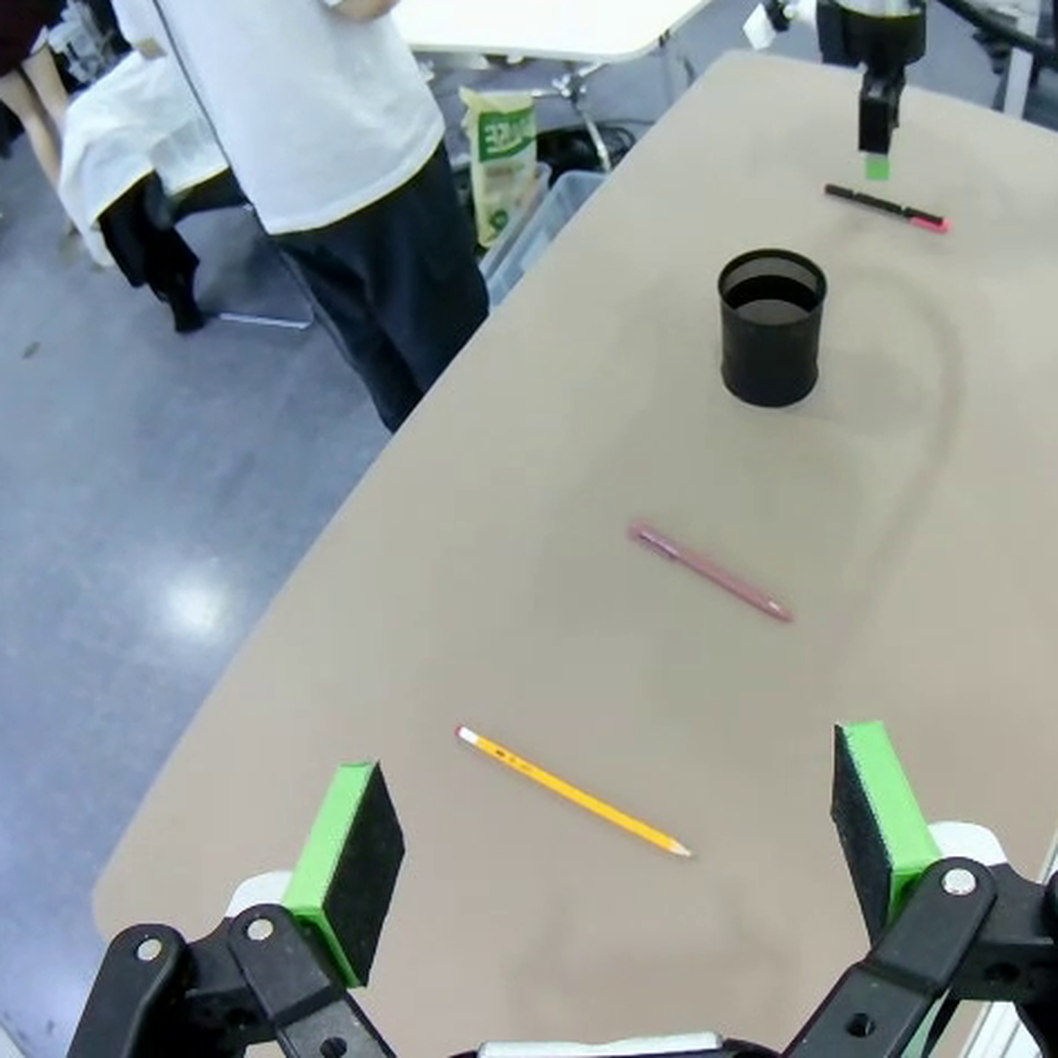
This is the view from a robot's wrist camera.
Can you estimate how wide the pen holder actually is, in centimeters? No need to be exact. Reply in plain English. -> It measures about 7 cm.
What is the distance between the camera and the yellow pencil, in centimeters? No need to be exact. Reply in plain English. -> Depth: 55 cm.
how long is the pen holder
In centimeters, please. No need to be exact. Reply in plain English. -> Roughly 13 cm at its longest.
